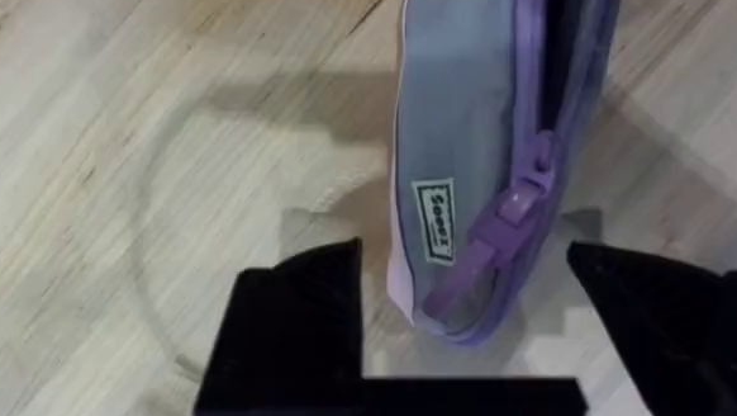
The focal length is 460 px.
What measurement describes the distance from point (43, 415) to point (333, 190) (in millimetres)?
210

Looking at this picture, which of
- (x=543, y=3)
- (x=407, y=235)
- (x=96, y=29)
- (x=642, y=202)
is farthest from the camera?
(x=642, y=202)

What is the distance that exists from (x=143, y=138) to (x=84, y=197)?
46mm

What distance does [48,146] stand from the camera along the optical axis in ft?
0.81

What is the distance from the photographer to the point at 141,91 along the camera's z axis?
0.25m

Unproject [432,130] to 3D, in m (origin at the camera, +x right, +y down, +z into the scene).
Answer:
(0.028, -0.034, 0.201)

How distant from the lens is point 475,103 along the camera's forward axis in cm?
19.0

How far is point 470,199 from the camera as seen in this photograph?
191 millimetres

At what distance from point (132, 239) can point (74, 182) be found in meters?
0.04

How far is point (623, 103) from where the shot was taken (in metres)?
0.26

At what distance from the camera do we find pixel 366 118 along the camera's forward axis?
9.90 inches

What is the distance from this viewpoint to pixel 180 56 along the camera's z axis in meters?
0.24

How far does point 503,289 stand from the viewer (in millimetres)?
190

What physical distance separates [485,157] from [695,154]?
156 mm

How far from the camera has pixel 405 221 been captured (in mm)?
216

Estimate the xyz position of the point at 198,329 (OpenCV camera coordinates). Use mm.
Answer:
(-96, 68, 259)

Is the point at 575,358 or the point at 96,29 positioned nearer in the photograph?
the point at 96,29

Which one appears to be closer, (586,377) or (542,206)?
(542,206)

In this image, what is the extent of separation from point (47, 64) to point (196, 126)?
83 mm

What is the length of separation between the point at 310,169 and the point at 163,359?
0.14 meters

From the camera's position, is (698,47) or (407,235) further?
(698,47)

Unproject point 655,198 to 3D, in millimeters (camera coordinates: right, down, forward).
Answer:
(162, -5, 263)

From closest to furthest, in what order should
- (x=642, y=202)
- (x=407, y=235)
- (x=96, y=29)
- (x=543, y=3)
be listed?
(x=543, y=3) < (x=407, y=235) < (x=96, y=29) < (x=642, y=202)
